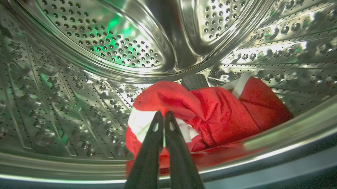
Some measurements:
viewer distance to the point at (48, 168):
5.6 in
the point at (96, 176) z-depth:
6.1 in
depth at the point at (95, 167):
6.4 in
line length the point at (78, 173) to the point at (48, 168):
1.3 in
farther object (the point at (78, 173) | the point at (311, 50)):
the point at (311, 50)
